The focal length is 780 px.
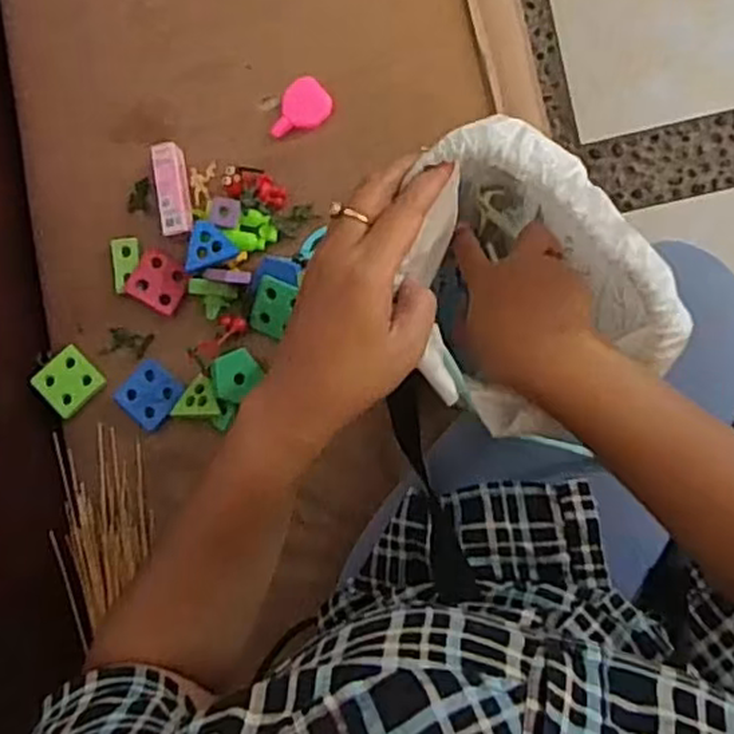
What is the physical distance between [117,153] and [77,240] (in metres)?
0.093

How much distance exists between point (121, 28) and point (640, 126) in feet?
2.199

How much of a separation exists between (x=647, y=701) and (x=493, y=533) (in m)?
0.258

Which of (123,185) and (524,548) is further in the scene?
(123,185)

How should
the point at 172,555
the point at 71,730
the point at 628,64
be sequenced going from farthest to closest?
the point at 628,64
the point at 172,555
the point at 71,730

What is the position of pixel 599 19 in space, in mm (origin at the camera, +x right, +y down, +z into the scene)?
(313, -468, 1046)

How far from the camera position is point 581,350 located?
1.398 feet

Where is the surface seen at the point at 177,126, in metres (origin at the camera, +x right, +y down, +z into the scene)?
(-0.181, -0.230, 0.744)

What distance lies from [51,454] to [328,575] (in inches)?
11.47

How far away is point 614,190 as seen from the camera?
1.048 metres

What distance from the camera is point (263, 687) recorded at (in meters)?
0.302

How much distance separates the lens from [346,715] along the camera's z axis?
0.933 ft

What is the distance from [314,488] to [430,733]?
440 millimetres

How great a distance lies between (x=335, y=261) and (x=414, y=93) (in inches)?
15.63

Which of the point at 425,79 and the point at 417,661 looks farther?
the point at 425,79

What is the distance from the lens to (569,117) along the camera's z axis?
106.4cm

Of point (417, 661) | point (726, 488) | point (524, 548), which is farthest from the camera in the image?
point (524, 548)

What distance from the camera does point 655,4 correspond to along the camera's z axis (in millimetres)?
1020

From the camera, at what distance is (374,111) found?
28.67 inches

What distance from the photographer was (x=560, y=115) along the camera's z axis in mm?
1067

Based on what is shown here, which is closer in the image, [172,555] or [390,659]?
[390,659]

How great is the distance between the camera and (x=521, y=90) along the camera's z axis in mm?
701

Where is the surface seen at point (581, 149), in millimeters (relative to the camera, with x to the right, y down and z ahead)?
(293, -297, 1059)
